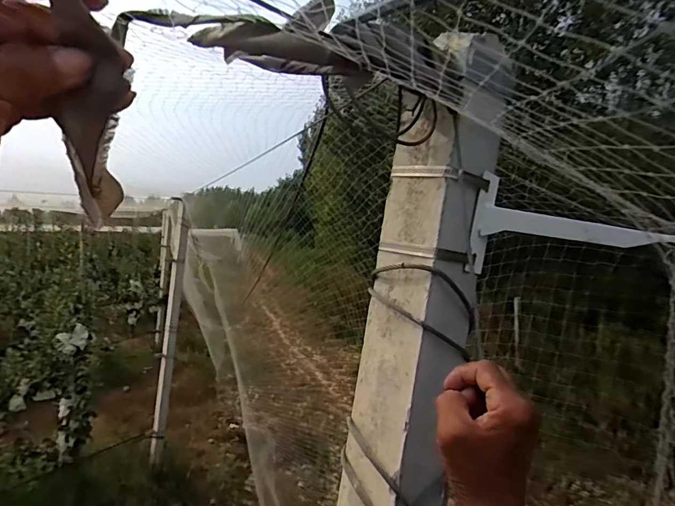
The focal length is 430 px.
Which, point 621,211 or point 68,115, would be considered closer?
point 68,115

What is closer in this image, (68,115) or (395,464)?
(68,115)

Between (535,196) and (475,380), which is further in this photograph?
(535,196)

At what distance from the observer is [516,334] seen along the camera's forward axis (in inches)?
24.25

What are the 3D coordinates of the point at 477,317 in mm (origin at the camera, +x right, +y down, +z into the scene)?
(213, 99, 672)

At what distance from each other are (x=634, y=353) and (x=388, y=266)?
0.28 meters

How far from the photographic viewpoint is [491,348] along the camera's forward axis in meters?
0.64

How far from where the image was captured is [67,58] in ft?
0.69

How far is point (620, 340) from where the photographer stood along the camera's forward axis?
0.53m

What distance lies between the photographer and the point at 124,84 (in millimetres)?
222

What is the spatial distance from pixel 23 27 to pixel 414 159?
1.312 ft

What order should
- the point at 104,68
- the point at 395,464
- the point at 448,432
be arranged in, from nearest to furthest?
the point at 104,68
the point at 448,432
the point at 395,464

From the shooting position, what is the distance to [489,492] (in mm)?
349

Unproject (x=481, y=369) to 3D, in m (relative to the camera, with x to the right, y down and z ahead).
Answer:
(0.124, 0.101, 0.383)

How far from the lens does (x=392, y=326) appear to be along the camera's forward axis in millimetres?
515

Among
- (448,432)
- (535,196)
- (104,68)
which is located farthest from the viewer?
(535,196)

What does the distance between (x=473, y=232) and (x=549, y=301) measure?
6.97 inches

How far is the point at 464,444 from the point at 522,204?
37.5 centimetres

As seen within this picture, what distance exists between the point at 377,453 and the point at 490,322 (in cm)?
26.5

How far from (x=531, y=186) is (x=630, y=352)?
22.5 cm

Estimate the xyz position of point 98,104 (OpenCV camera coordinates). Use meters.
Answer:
(-0.126, -0.079, 0.220)

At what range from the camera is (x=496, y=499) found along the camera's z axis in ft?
1.14

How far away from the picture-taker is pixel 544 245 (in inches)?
24.38
